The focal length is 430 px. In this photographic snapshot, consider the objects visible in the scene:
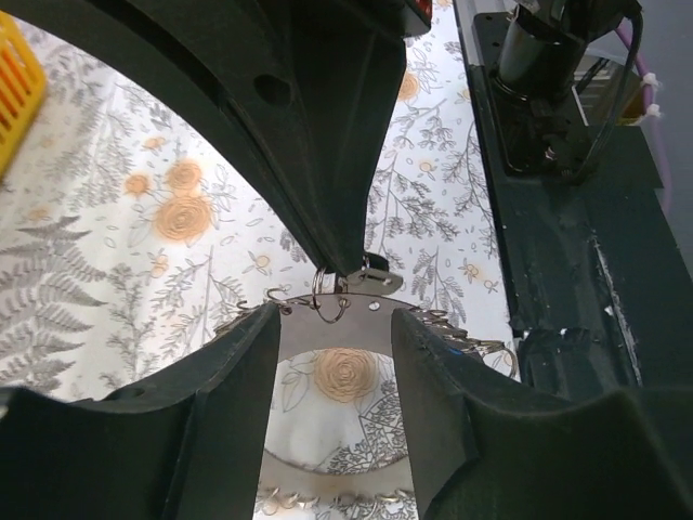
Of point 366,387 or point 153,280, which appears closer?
point 366,387

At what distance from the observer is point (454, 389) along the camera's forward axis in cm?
7.6

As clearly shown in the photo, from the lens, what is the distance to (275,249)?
31.0cm

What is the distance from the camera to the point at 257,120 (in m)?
0.11

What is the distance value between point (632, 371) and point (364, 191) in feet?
0.72

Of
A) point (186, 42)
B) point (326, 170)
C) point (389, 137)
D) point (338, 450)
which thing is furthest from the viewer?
point (389, 137)

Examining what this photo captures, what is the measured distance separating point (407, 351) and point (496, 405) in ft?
0.16

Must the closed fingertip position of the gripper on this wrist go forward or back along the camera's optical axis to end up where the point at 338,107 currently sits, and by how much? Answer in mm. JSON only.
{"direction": "back", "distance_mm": 21}

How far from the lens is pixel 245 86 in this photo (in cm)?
9.6

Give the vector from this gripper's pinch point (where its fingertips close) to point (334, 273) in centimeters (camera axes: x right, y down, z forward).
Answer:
(0.0, -1.4, 2.4)

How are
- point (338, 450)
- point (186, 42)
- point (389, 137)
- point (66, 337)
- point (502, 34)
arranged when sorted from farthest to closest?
point (502, 34)
point (389, 137)
point (66, 337)
point (338, 450)
point (186, 42)

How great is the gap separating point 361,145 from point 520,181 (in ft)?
0.76

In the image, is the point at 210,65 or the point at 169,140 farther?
the point at 169,140

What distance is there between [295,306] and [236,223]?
0.18 metres

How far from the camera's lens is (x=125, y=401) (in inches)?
2.55

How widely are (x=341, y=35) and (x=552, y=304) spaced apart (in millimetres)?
232

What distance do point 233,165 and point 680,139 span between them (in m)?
0.38

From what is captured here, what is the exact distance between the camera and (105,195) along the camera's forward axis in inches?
13.43

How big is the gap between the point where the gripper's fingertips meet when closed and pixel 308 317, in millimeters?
20

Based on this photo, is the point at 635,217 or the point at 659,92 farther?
the point at 659,92

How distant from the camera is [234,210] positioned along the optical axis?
0.33m

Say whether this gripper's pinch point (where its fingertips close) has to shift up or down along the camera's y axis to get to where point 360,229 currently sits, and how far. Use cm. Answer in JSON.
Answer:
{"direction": "up", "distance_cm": 3.1}

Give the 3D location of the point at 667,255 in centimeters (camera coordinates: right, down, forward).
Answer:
(22.8, -0.6, 29.0)

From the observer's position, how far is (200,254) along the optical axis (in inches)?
12.24

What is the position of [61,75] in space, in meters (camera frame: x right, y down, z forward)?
(-0.273, -0.186, 0.414)

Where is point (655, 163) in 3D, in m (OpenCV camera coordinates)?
(0.250, -0.079, 0.329)

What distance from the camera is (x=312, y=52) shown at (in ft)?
0.39
